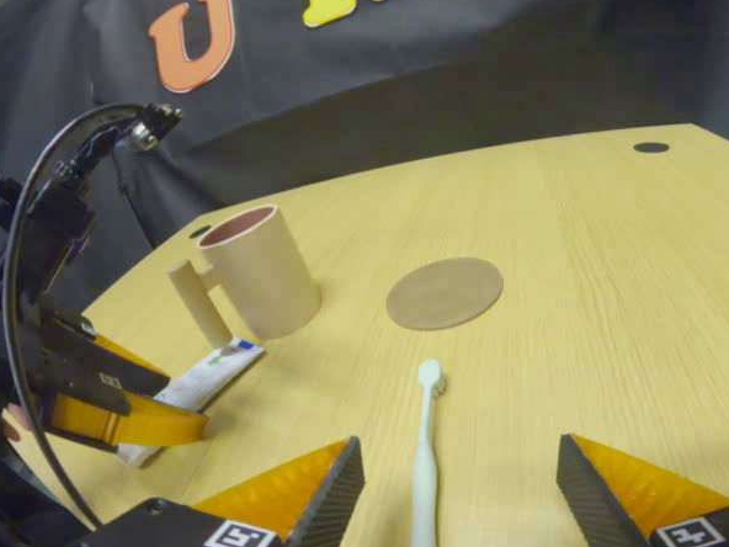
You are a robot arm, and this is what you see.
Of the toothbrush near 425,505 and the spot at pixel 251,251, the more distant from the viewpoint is the spot at pixel 251,251.
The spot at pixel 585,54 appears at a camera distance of 0.458 m.
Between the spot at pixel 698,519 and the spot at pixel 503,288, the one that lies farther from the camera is the spot at pixel 503,288.
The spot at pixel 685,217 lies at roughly 0.256 m from the camera.
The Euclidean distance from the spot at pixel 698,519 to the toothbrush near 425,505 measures 0.115 m.
